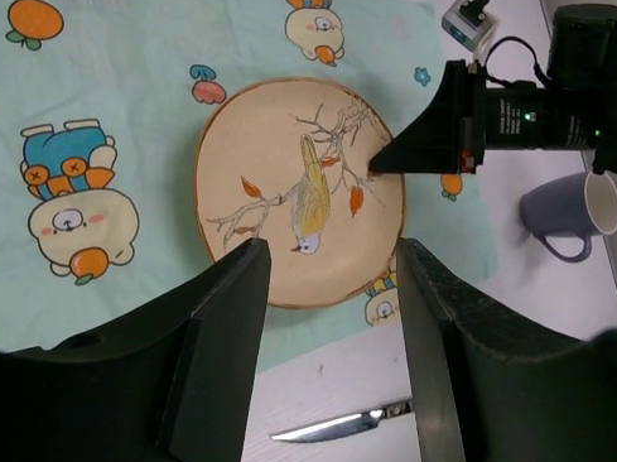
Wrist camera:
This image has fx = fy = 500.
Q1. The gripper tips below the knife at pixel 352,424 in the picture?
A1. No.

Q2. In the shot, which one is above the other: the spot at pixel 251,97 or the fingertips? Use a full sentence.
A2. In the shot, the spot at pixel 251,97 is above the fingertips.

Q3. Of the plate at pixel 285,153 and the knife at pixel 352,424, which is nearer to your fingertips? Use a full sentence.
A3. Between the plate at pixel 285,153 and the knife at pixel 352,424, the end effector is closest to the plate.

